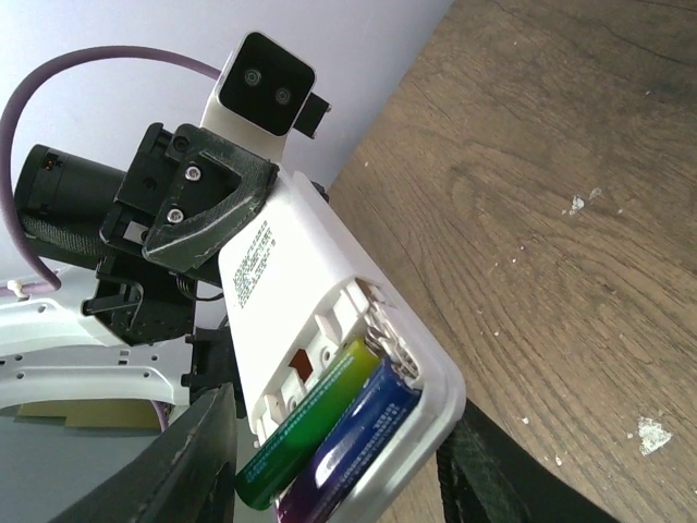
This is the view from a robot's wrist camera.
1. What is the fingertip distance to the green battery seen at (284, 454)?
0.017 m
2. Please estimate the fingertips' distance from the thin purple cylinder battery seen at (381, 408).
0.020 m
